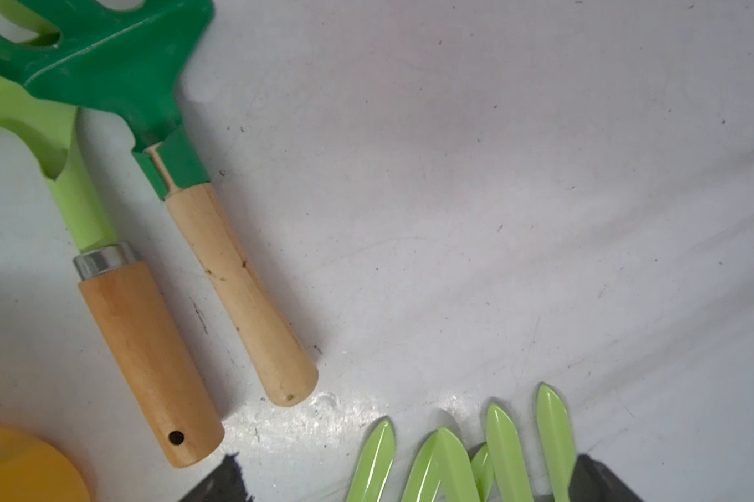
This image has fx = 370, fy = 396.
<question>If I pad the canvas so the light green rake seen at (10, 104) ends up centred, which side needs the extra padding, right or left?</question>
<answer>Left.</answer>
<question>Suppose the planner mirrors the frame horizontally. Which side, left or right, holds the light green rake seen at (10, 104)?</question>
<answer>Right.</answer>
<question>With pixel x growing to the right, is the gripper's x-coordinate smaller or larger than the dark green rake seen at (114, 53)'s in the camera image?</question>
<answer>Larger.</answer>
